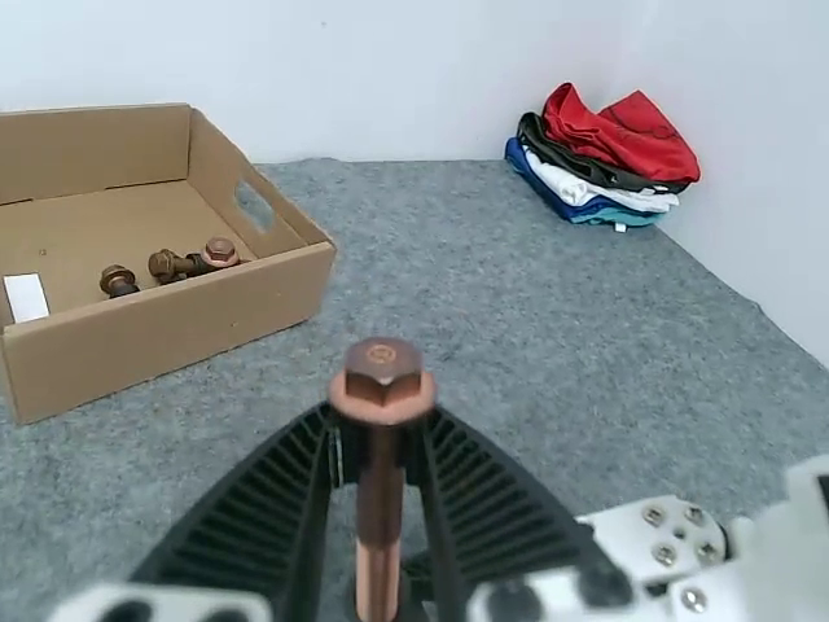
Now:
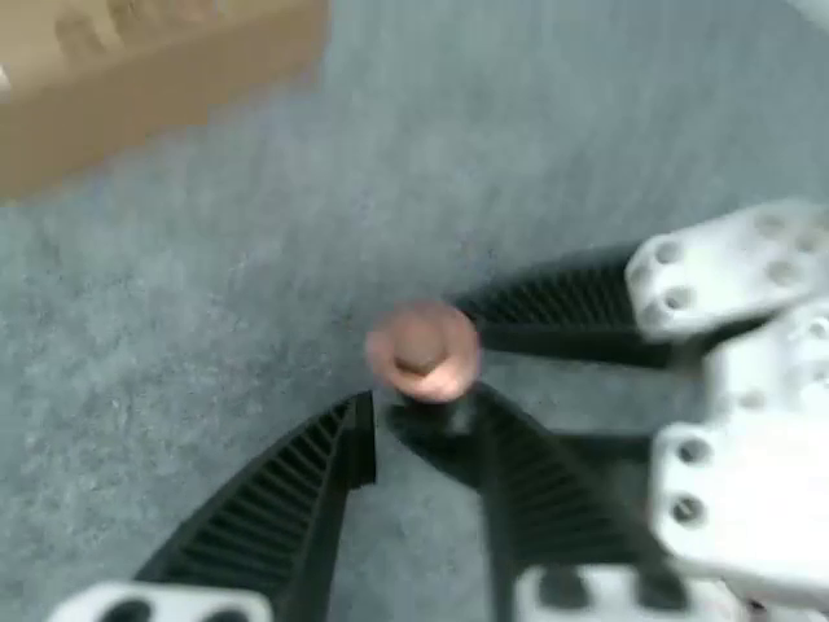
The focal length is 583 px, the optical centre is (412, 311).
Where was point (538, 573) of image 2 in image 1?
on the gripper
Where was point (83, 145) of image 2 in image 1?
[104, 382]
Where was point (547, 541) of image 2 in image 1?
on the gripper
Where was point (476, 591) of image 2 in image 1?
out of view
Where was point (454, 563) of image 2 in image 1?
out of view
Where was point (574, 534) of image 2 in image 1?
on the gripper
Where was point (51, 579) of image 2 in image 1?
out of view
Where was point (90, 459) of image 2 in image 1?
out of view
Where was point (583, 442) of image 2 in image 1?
on the gripper
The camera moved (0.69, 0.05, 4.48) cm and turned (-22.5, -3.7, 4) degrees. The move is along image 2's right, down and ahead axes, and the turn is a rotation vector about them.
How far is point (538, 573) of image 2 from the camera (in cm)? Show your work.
In image 1: it moves with the camera, so can't triangulate
Depth ≈ 7.6 cm
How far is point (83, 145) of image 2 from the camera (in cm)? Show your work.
In image 1: (104, 382)
Lens distortion: small
With the camera's turn undone = (104, 382) rotated by (22.5, 3.7, -4) degrees = (142, 171)
Parallax in x = 142 − 83 = 59 px
Pixels from centre = 142 − 412 = -270 px
Depth = (focal length × move right − pixels from centre × move ahead) ÷ parallax = (583 × 0.69 − (-270) × 4.48) ÷ 59 = (402.27 − (-1209.6)) ÷ 59 = 1611.87 ÷ 59 = 27.3 cm
